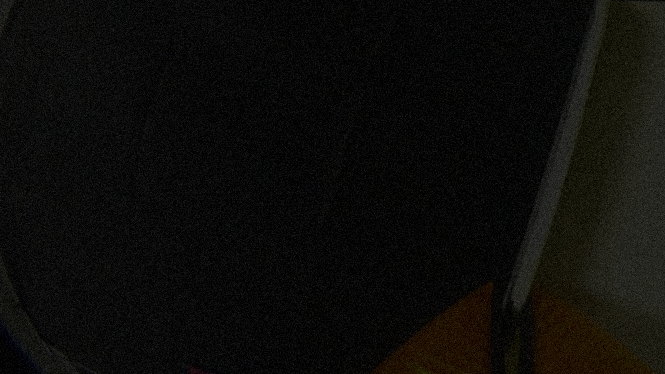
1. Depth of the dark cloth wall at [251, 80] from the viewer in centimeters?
64.2 centimeters
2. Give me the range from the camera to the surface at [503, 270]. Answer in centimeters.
70.0 centimeters
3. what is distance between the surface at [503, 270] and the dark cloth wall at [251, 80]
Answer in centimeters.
60.4 centimeters
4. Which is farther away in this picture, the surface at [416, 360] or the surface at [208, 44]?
the surface at [208, 44]
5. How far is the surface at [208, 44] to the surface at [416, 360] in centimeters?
66.9 centimeters
